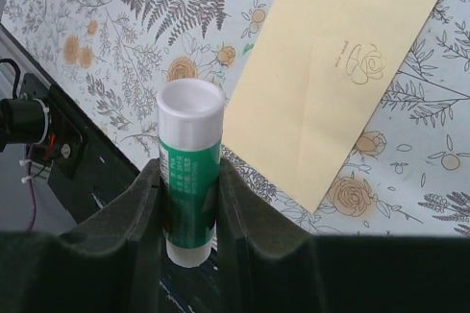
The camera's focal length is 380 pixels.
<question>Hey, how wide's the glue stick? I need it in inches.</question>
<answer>That'd be about 0.7 in.</answer>
